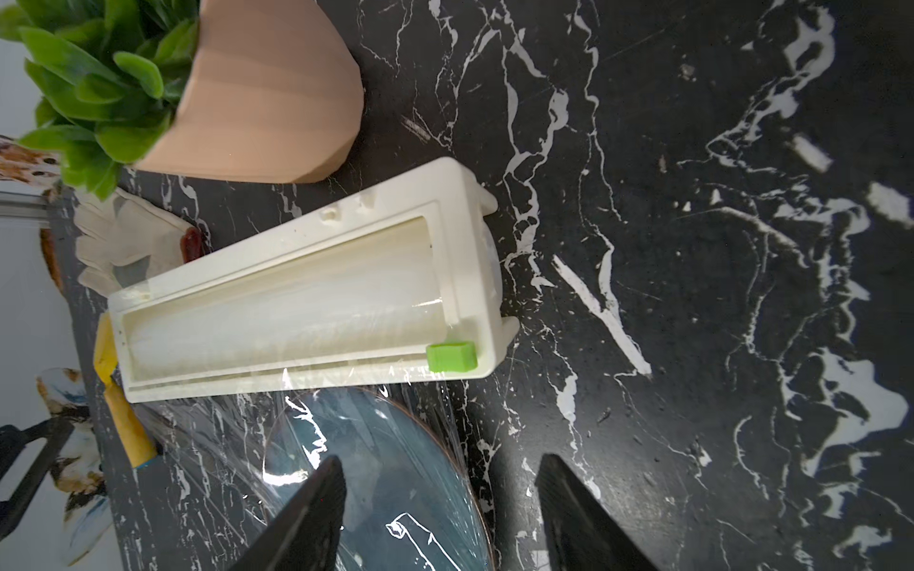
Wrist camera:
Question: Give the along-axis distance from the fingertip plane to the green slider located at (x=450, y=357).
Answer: Around 4.9 centimetres forward.

